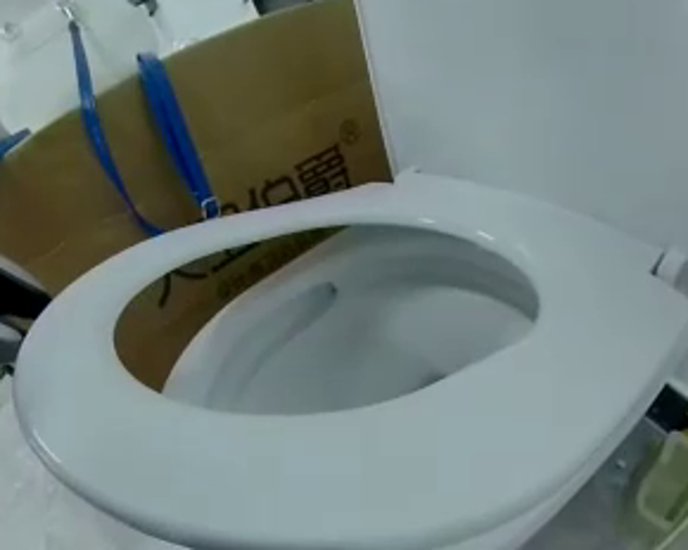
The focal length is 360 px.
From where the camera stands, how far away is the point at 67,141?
1.104 feet

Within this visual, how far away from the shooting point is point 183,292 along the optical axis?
1.550 ft

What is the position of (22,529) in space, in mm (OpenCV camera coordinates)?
(-846, 638, 533)

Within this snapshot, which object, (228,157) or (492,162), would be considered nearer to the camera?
(492,162)

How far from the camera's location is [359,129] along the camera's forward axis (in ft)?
1.86

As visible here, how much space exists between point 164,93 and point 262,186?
0.17m

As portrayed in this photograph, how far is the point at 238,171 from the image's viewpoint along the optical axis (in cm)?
47.7

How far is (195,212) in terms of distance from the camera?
0.46m

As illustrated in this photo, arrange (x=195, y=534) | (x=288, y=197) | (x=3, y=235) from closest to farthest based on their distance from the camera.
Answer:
(x=195, y=534)
(x=3, y=235)
(x=288, y=197)

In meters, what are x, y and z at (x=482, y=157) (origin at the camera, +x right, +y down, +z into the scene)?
(0.140, -0.121, 0.376)

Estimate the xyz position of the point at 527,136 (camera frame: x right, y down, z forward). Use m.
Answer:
(0.163, -0.127, 0.324)

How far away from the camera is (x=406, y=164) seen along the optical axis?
0.47 meters

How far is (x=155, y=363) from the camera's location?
18.47 inches

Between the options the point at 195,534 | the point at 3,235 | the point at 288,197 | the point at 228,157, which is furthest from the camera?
the point at 288,197

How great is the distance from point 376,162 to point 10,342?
0.55 meters

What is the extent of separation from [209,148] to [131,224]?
138 mm

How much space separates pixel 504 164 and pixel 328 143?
270 mm

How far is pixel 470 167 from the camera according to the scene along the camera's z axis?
39.4 centimetres

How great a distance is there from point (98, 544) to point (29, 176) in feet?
2.49

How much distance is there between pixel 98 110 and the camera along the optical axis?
34.8 cm

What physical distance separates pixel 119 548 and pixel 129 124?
0.79 m
